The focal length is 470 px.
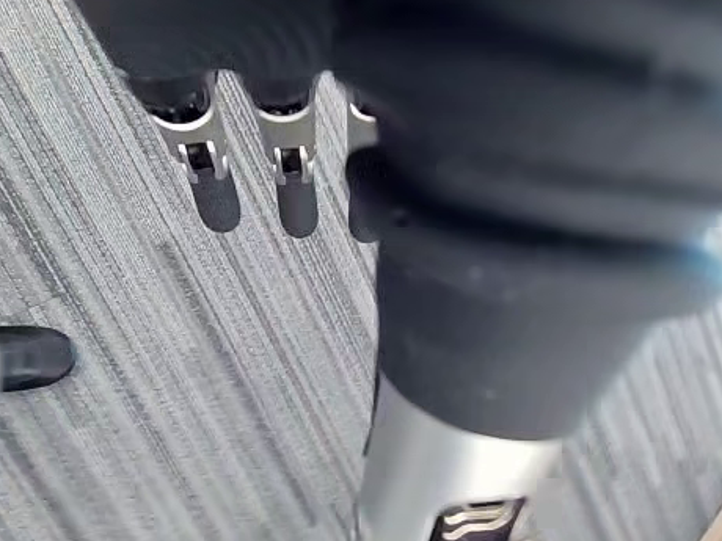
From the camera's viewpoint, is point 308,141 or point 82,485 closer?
point 308,141

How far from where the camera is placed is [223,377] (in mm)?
607

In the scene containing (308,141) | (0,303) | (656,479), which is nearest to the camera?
(308,141)

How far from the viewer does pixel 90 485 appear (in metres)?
0.515

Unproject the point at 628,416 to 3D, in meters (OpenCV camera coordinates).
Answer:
(0.549, 0.301, 0.968)

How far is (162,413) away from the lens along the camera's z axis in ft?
1.853

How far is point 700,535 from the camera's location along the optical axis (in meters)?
1.068

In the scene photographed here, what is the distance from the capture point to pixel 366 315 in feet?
2.401

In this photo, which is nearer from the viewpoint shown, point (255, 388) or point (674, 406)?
point (255, 388)

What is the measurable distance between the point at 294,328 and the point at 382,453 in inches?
23.99

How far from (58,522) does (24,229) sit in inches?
12.80

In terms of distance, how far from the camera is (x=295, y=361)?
66.1 centimetres

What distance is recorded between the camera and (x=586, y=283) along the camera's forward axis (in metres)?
0.051

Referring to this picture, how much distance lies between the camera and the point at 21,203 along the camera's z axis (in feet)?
1.718

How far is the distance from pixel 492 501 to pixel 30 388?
0.569m

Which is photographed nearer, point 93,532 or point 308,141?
point 308,141

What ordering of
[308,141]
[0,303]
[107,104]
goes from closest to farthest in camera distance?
[308,141] → [0,303] → [107,104]

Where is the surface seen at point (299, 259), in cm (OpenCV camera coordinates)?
(-8.9, -1.5, 68.5)

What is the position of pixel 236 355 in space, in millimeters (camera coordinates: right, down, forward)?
(-165, 113, 620)

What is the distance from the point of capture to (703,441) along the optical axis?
110.6 cm

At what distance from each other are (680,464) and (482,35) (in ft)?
4.306

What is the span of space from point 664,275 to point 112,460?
2.027ft

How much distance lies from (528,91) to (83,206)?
24.10 inches
